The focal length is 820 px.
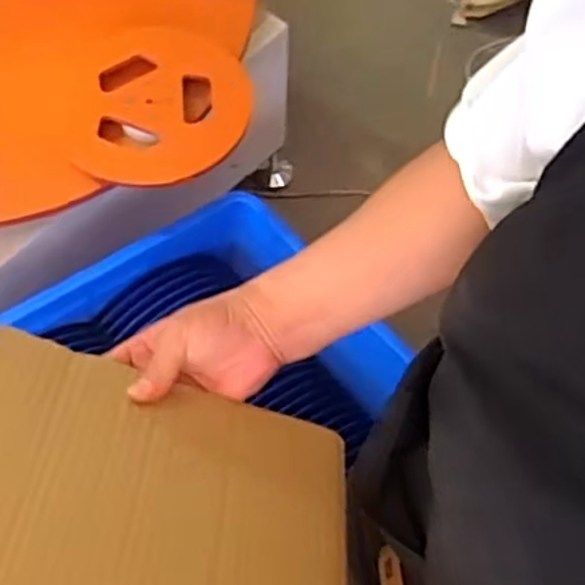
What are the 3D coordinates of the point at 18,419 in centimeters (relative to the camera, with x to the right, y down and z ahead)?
(-16.6, 7.7, 48.6)

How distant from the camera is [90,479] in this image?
1.573 feet

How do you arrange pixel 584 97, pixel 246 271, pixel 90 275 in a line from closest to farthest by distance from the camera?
pixel 584 97 → pixel 90 275 → pixel 246 271

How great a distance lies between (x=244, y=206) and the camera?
1226mm

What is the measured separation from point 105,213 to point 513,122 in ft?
2.998

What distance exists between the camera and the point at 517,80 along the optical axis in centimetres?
41.7

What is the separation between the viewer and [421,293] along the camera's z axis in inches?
20.40

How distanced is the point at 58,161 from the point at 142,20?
0.259 m

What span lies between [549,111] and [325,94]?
1.471 m

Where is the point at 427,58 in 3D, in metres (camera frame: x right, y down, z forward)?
(0.310, -0.539, 1.924)

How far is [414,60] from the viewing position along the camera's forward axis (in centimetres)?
192.8

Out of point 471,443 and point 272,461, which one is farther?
point 272,461

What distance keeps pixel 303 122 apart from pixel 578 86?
143.9cm

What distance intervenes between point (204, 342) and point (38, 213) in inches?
24.50

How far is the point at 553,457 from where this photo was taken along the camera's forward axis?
0.305m

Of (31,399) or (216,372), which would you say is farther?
(216,372)

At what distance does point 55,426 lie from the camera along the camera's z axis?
49.4 centimetres

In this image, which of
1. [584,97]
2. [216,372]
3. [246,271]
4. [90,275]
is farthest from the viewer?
[246,271]

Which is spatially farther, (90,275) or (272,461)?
(90,275)

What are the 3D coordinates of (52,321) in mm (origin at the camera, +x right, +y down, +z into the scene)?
(-322, 40, 1085)

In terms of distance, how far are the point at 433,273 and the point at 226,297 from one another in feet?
0.444

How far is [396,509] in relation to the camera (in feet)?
1.743

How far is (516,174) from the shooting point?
1.444 feet
